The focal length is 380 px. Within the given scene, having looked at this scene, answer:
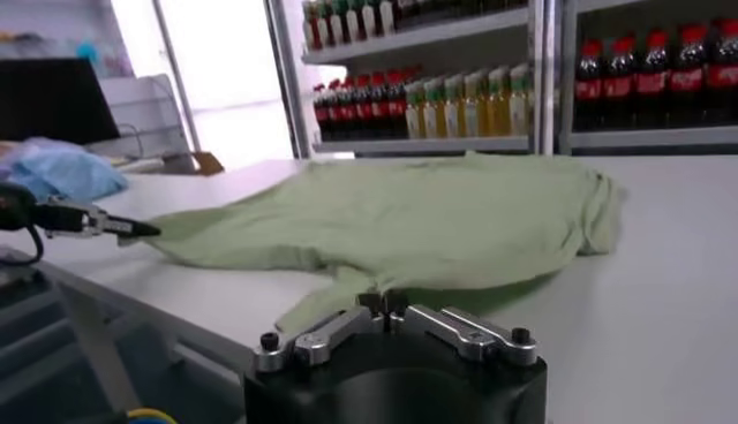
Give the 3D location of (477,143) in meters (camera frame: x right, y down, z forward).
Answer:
(0.337, -0.226, 1.213)

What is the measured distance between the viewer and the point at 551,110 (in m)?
1.007

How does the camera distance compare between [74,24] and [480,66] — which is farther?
[74,24]

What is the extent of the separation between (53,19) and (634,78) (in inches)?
138.02

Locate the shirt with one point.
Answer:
(404,220)

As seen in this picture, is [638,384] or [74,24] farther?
[74,24]

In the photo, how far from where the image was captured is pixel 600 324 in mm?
275

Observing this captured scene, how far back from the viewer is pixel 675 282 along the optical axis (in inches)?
11.99

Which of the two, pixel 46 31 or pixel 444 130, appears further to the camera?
pixel 46 31

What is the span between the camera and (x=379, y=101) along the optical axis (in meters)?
1.397

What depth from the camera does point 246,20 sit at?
2408 millimetres

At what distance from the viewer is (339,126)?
5.035 feet

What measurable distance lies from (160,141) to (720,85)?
3.322m

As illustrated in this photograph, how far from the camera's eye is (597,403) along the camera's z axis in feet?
0.699

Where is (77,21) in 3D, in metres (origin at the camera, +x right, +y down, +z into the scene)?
(-2.152, -1.402, 2.731)

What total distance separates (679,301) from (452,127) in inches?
41.01

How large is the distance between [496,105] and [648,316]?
3.282 ft

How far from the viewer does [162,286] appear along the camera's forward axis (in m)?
0.424
